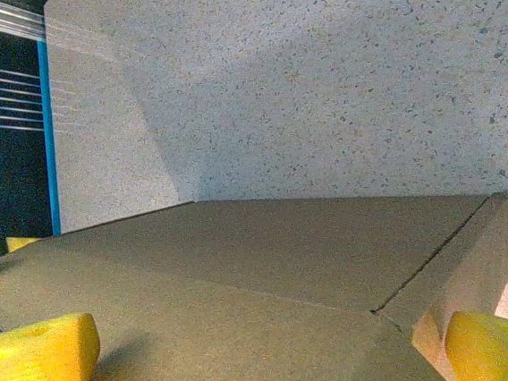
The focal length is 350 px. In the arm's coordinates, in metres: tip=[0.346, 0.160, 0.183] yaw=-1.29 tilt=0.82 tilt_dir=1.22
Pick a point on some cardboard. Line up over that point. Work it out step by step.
Cardboard: at (271, 304)
Where the gripper would land: (271, 330)
Error right in the image: about -0.005 m
Error up in the image: about 0.004 m
Image right, in the arm's axes = (cos(yaw), sin(yaw)) = (cos(-1.29), sin(-1.29)) = (0.277, -0.961)
Image up, in the arm's axes = (-sin(yaw), cos(yaw)) = (0.961, 0.277)
Move = error right * image right + error up * image up = -0.005 * (0.277, -0.961) + 0.004 * (0.961, 0.277) = (0.002, 0.006) m
Target = tip + move = (0.346, 0.160) + (0.002, 0.006) = (0.348, 0.166) m
Distance to move = sqrt(0.002^2 + 0.006^2) = 0.006 m
Already lined up (within 0.02 m)? 0.006 < 0.02, so yes
